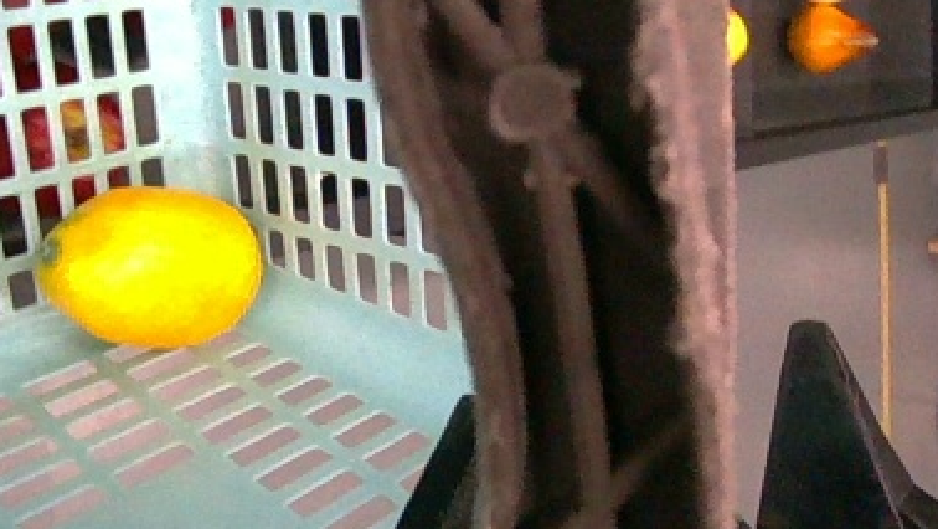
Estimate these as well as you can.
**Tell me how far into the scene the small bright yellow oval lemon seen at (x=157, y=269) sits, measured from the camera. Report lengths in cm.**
Seen from the camera, the small bright yellow oval lemon seen at (x=157, y=269) lies at a depth of 32.8 centimetres.

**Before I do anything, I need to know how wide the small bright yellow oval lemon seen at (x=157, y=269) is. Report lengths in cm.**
To fit around the small bright yellow oval lemon seen at (x=157, y=269), the fingers should spread 5.2 centimetres.

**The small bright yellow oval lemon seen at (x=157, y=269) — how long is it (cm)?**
The estimated length of the small bright yellow oval lemon seen at (x=157, y=269) is 7.4 centimetres.

